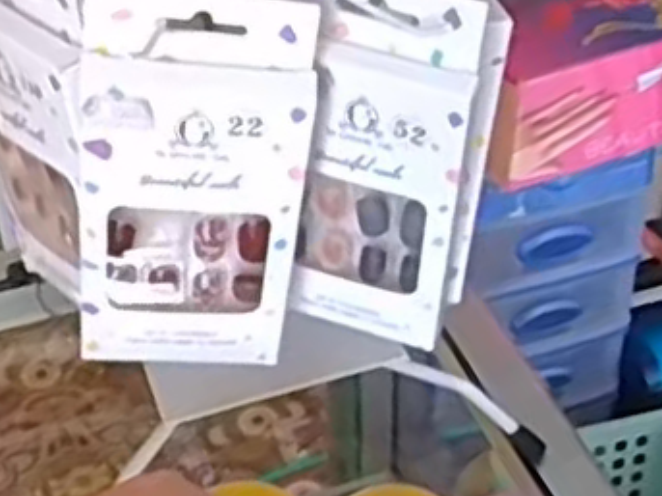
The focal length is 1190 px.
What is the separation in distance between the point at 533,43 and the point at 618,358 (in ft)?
0.859

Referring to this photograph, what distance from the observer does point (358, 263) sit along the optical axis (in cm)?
43.0

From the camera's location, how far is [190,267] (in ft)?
1.337

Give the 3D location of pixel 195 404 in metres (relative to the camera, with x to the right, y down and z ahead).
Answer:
(-0.056, 0.065, 0.496)

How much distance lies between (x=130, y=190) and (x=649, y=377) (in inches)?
19.54

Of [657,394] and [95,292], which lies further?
[657,394]

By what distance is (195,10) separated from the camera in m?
0.347

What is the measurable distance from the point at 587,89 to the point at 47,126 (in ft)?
1.007

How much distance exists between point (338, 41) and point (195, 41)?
47 mm

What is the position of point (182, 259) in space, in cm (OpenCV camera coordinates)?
(-5.0, 0.4, 40.5)

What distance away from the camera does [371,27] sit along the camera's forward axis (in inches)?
14.58

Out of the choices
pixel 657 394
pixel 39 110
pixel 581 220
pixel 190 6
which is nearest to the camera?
pixel 190 6

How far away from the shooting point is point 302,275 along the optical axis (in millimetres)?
437

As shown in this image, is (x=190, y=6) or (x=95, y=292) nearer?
(x=190, y=6)

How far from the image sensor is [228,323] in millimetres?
418

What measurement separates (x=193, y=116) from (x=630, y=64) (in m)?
0.322

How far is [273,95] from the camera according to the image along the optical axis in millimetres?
355

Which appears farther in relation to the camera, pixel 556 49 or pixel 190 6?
pixel 556 49

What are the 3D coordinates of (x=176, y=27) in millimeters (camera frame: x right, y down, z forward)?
(-45, -64, 348)

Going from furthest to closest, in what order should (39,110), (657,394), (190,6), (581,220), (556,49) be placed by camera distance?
1. (657,394)
2. (581,220)
3. (556,49)
4. (39,110)
5. (190,6)

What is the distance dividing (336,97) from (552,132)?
252 millimetres

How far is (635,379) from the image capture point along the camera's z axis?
0.775m

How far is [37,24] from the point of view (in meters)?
0.378
